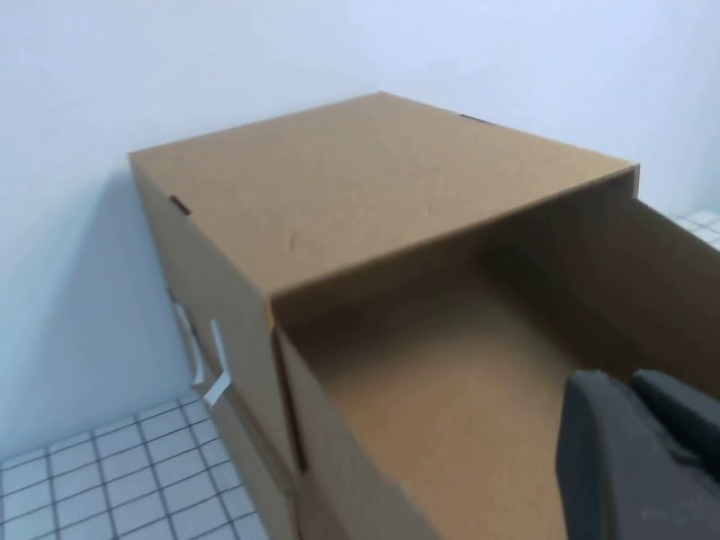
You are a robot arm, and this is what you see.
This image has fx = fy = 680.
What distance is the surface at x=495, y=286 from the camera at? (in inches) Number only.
22.9
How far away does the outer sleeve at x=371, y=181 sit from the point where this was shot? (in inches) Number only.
16.8
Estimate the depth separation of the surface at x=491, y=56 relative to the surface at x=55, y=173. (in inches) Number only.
5.3
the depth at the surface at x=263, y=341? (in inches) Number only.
13.8
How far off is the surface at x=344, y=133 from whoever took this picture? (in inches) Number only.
20.3
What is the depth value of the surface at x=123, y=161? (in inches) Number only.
21.1
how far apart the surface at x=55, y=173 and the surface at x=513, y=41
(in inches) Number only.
16.7
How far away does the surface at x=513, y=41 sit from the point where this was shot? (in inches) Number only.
25.7
